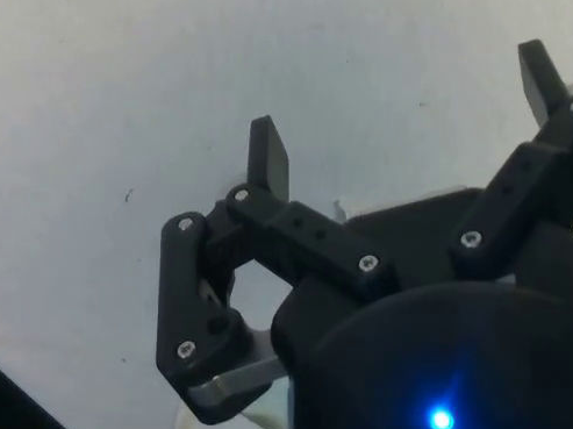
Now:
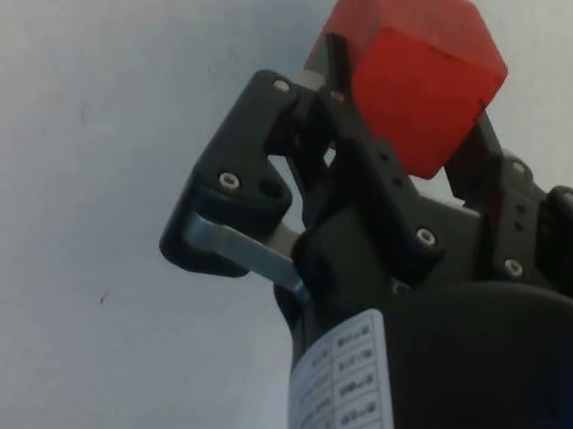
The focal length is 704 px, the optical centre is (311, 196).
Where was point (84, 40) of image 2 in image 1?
out of view
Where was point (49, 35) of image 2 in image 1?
out of view
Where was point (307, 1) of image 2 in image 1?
out of view
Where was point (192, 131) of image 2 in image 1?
[216, 1]
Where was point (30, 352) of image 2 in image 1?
[56, 254]
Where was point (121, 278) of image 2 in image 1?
[146, 173]
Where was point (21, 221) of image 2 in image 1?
[46, 101]
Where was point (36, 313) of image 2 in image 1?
[62, 209]
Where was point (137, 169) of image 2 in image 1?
[161, 44]
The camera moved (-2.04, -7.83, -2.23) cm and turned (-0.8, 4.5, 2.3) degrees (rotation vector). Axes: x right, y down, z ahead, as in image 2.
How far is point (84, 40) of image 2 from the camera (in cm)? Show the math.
In image 1: out of view, so can't triangulate
Estimated depth ≈ 38.7 cm
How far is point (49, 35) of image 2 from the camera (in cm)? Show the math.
In image 1: out of view, so can't triangulate
Estimated depth ≈ 38.4 cm
